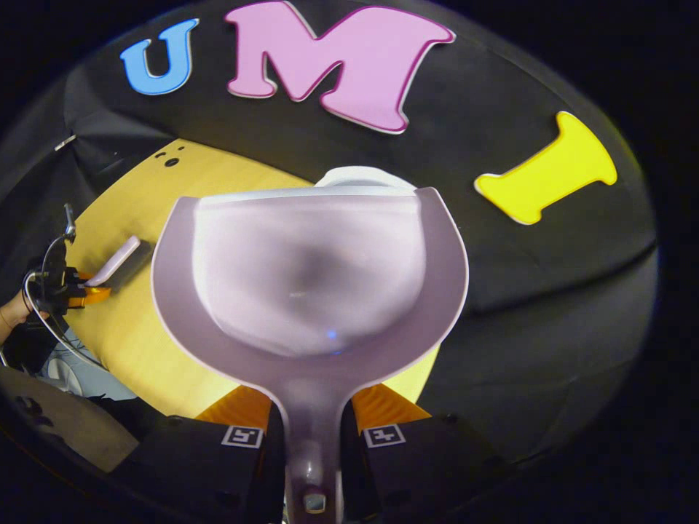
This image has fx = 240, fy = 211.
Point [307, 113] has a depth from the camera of 37 centimetres.
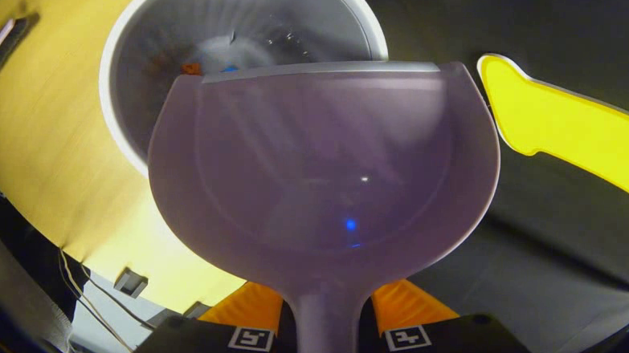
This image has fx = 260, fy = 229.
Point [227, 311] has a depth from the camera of 9 centimetres.
